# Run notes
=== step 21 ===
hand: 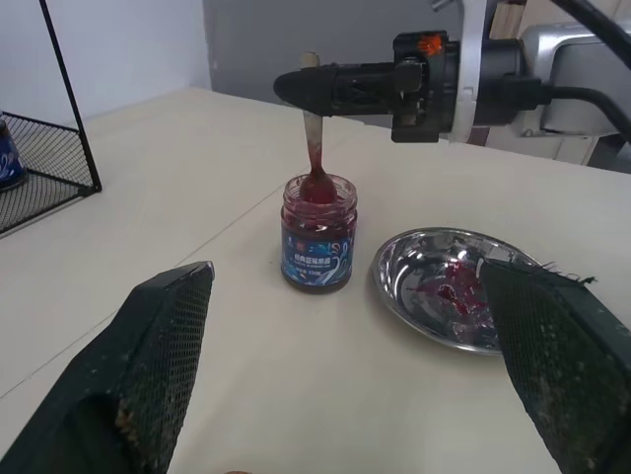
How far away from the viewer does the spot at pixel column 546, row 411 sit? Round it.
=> 3 inches
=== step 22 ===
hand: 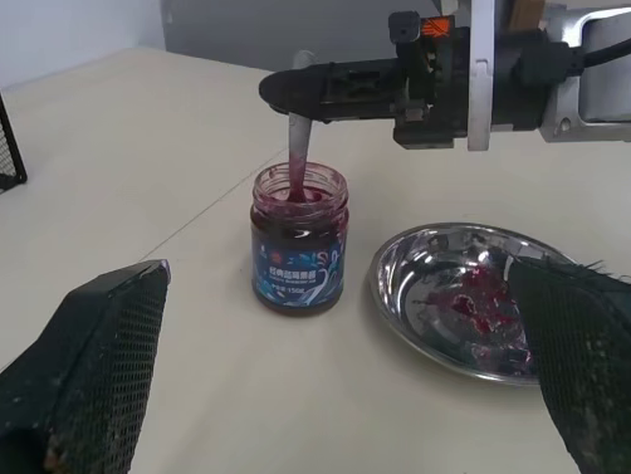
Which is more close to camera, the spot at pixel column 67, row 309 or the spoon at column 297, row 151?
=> the spot at pixel column 67, row 309
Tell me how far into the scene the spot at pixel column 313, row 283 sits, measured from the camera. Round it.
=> 11 inches
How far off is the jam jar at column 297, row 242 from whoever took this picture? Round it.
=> 11 inches
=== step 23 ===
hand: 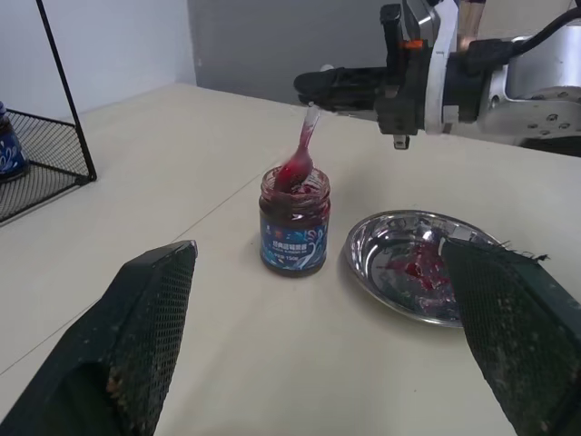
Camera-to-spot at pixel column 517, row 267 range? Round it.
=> 3 inches
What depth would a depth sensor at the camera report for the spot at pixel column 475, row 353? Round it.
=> 3 inches
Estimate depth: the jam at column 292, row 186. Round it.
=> 11 inches
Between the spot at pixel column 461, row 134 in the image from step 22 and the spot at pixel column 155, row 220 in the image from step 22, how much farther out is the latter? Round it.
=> 6 inches
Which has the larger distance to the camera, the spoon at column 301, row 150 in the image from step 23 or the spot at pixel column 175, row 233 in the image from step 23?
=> the spot at pixel column 175, row 233 in the image from step 23
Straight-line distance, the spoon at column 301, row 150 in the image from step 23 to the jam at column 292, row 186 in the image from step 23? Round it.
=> 1 inch
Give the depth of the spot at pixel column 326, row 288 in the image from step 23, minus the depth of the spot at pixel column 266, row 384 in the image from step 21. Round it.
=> 2 inches
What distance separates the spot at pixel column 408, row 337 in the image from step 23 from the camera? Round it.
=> 10 inches
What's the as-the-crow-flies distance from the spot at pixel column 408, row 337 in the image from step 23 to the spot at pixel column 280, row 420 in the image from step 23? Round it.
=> 4 inches
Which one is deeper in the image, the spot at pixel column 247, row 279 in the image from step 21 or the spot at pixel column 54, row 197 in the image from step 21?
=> the spot at pixel column 54, row 197 in the image from step 21
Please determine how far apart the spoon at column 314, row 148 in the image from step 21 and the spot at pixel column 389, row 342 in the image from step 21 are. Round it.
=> 6 inches
